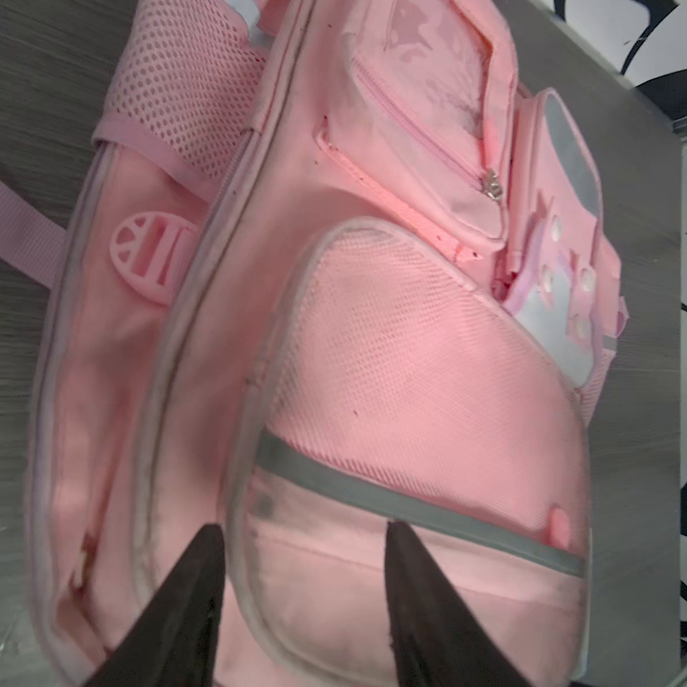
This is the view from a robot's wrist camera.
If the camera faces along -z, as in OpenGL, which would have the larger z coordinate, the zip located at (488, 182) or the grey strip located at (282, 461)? The grey strip.
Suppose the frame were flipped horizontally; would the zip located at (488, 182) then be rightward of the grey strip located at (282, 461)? No.
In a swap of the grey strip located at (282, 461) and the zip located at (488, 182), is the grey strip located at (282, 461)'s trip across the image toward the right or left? Right.
